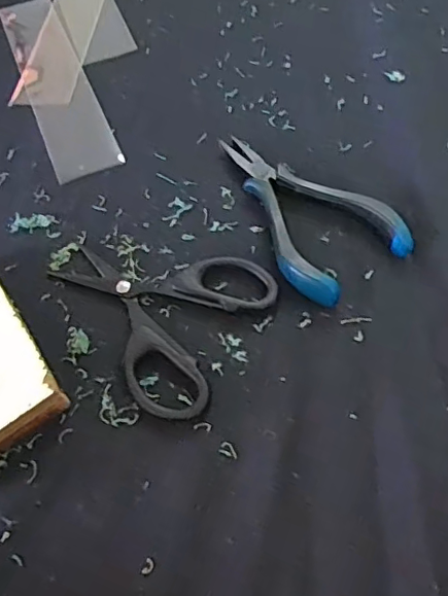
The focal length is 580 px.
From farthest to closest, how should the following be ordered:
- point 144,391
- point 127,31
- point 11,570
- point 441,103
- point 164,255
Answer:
point 127,31, point 441,103, point 164,255, point 144,391, point 11,570

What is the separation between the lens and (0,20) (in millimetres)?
417

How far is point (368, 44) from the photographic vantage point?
383mm

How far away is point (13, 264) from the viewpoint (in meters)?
0.303

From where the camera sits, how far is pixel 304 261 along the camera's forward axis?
0.289 m

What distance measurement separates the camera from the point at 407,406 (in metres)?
0.255

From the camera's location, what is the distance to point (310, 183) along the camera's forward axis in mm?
314

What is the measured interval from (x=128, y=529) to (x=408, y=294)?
0.163 m

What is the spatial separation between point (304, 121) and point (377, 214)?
91 millimetres

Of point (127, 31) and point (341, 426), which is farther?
point (127, 31)

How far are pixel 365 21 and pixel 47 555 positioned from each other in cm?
37.7

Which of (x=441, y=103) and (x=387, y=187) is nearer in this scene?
(x=387, y=187)

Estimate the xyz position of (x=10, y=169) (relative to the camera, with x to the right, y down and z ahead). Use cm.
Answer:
(-12.8, -7.7, 34.1)

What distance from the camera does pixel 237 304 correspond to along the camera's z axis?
0.916 feet

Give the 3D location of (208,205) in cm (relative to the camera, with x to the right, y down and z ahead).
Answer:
(-0.9, -5.2, 31.9)

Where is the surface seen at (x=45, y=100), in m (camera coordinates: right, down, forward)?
(-0.119, -0.132, 0.375)

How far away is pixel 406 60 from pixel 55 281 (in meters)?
0.263

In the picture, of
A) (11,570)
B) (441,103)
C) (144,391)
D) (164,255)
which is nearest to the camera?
(11,570)

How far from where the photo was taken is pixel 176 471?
0.809 feet

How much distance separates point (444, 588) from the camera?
220 mm

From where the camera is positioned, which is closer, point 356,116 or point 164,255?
point 164,255

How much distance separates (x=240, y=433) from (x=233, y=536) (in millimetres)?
40

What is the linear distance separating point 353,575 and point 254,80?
28.9 cm
